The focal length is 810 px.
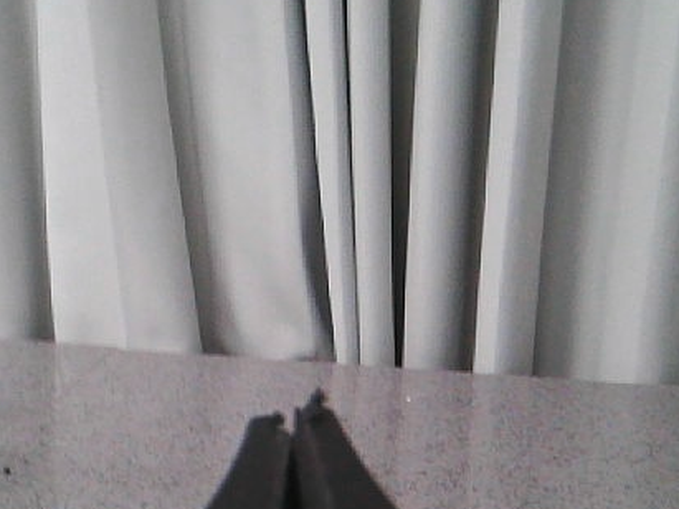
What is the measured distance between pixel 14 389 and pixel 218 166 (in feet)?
0.803

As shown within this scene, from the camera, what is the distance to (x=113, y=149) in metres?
0.651

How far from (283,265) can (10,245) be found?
0.239 meters

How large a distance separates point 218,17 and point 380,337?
300 millimetres

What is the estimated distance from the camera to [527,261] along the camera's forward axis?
660 millimetres

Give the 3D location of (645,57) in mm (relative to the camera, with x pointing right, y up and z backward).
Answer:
(225, 146, -615)

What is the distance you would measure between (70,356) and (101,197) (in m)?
0.134

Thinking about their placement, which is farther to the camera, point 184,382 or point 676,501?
point 184,382

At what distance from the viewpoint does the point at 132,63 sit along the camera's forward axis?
0.639 meters

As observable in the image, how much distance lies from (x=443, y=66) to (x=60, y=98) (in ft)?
1.016

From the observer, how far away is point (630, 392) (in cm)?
62.7

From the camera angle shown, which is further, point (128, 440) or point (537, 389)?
point (537, 389)

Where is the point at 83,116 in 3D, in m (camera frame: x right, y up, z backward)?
(-0.209, 0.113, -0.652)

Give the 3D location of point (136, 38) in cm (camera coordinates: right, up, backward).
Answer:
(-16.2, 17.2, -63.7)

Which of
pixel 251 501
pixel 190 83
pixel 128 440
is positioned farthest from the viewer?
pixel 190 83

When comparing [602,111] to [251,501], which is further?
[602,111]

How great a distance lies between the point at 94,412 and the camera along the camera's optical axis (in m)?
0.548

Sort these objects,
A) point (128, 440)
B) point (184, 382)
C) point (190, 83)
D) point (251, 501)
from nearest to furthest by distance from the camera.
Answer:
point (251, 501)
point (128, 440)
point (184, 382)
point (190, 83)

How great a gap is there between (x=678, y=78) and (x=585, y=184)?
0.102m

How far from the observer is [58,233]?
26.82 inches

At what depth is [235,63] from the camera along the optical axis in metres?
0.670

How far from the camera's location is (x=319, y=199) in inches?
27.12

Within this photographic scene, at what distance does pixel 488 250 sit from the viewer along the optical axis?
0.660 meters
